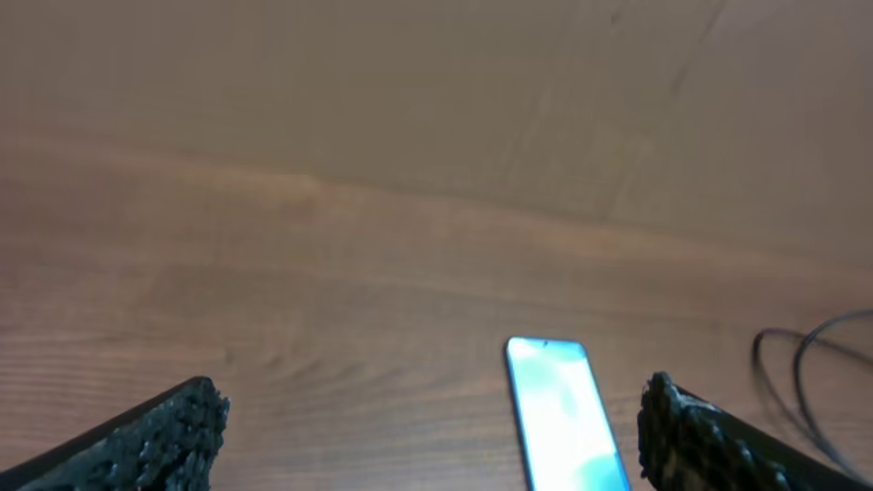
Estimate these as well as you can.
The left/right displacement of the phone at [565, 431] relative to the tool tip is 9.9 cm right.
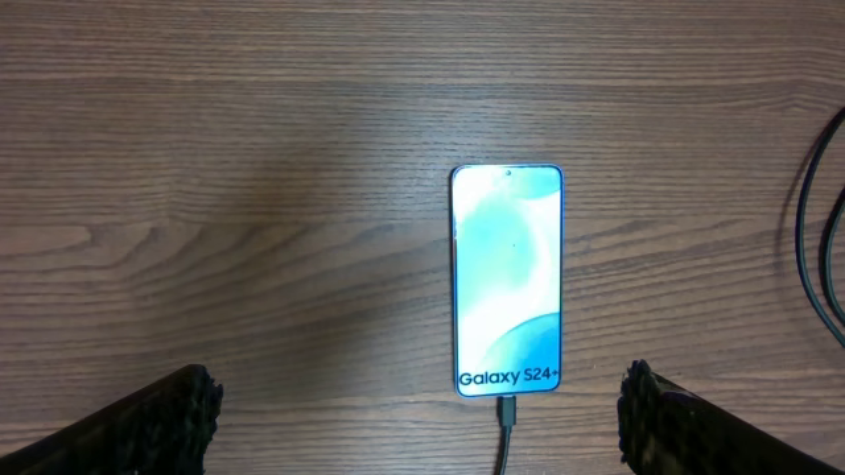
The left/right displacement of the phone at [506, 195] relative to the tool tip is 5.5 cm right.
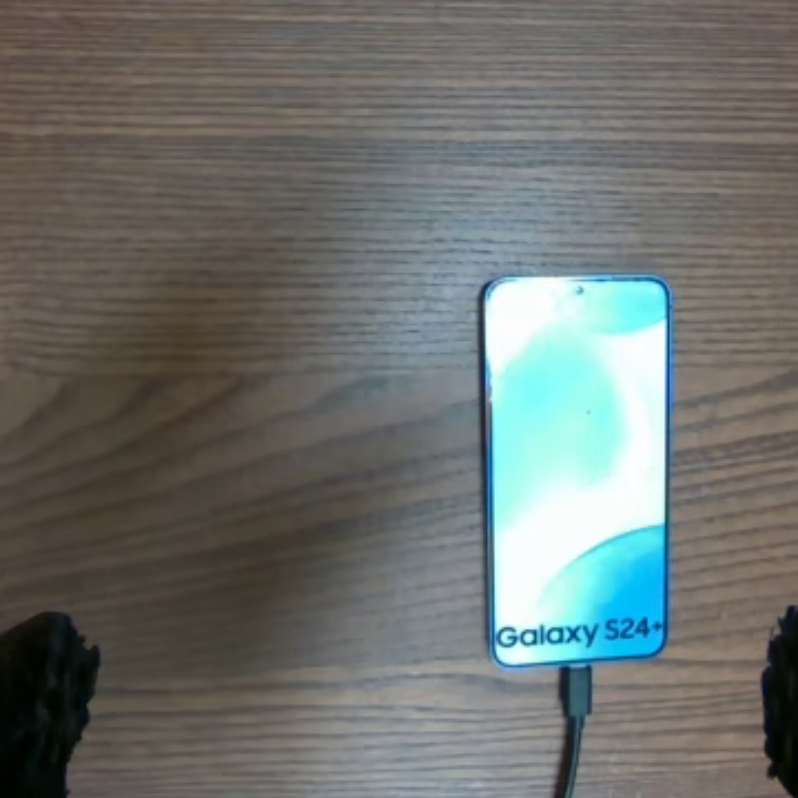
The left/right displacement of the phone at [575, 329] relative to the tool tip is 5.5 cm right.
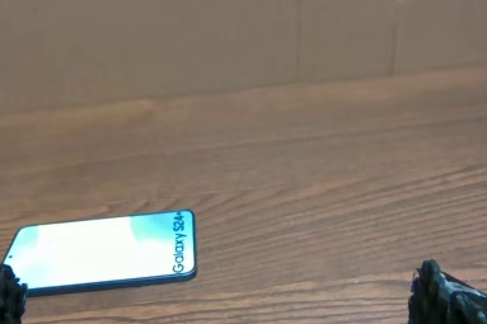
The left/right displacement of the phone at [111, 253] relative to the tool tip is 9.0 cm left.
